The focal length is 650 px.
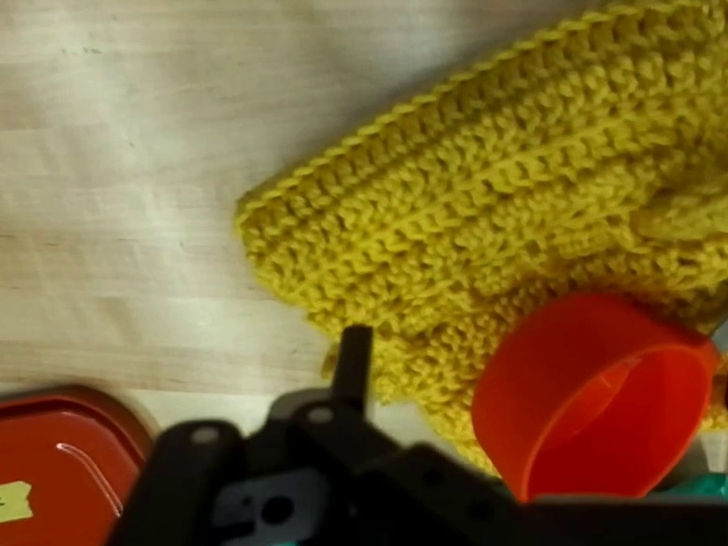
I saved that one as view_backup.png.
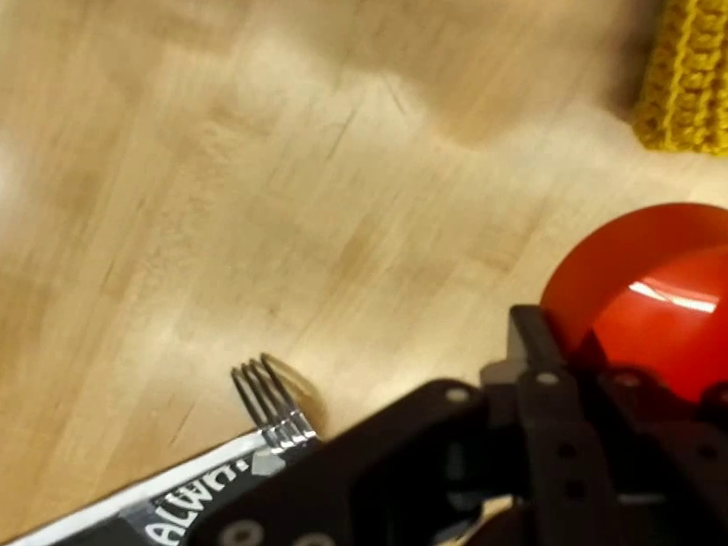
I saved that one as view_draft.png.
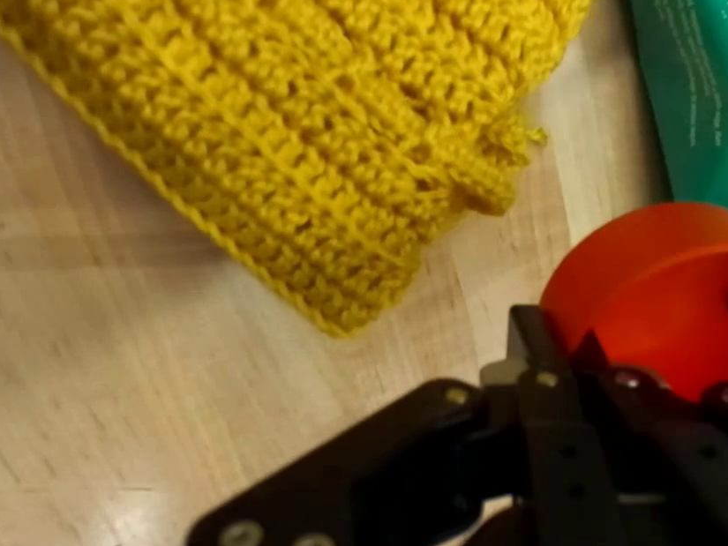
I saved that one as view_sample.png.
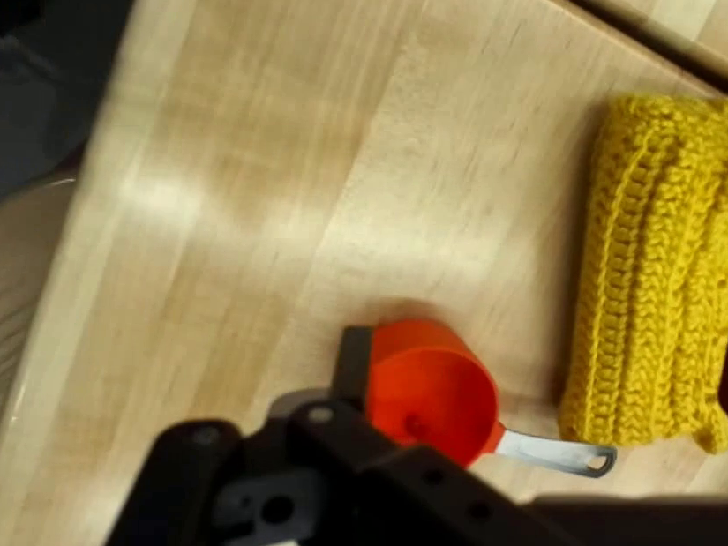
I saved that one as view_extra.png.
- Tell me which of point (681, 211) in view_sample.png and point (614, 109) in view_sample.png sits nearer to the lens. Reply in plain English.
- Point (681, 211) in view_sample.png, by the look of it.
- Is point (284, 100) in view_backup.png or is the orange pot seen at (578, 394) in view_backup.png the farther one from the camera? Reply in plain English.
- That would be point (284, 100) in view_backup.png.
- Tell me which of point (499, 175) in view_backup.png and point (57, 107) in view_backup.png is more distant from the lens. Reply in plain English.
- Point (57, 107) in view_backup.png is further.
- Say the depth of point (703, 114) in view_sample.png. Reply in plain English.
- About 23.4 centimetres.
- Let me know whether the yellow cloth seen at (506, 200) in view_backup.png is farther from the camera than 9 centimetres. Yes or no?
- yes
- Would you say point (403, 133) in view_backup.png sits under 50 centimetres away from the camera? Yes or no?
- yes
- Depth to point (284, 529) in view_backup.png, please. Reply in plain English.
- Estimated at 11.6 centimetres.
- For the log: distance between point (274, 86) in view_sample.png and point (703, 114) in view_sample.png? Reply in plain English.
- Best guess: 16.2 centimetres.
